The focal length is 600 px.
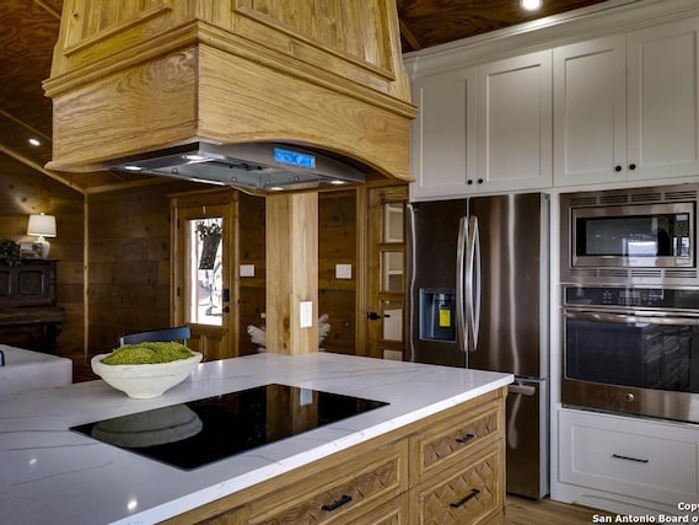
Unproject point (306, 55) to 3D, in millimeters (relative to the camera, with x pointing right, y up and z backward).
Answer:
(-112, 542, -1565)

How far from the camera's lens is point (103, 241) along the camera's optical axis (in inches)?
285

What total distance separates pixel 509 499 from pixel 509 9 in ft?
8.77

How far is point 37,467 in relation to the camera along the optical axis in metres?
1.16

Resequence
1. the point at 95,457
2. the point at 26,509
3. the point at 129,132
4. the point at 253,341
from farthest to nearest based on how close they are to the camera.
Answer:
1. the point at 253,341
2. the point at 129,132
3. the point at 95,457
4. the point at 26,509

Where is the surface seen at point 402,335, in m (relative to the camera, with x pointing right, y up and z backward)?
(0.40, -0.55, -4.46)

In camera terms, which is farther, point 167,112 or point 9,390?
point 9,390

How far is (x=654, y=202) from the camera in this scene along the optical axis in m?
2.87

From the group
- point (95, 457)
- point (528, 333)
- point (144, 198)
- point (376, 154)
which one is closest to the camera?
point (95, 457)

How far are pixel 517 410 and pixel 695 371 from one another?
0.90 m

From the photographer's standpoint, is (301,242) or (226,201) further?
(226,201)

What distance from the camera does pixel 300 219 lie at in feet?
8.39

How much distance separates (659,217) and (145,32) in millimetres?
2487

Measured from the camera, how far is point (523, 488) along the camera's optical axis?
10.5ft

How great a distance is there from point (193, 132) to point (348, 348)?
146 inches

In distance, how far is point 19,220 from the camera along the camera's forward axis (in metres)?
6.72

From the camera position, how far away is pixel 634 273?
114 inches

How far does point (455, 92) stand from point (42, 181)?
5.36 m

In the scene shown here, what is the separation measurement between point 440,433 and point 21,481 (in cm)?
108

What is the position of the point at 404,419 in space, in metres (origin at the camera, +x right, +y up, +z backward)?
(0.14, -0.41, -1.54)

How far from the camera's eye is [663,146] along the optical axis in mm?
2855

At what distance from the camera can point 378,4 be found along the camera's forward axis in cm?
190

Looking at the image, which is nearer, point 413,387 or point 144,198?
point 413,387
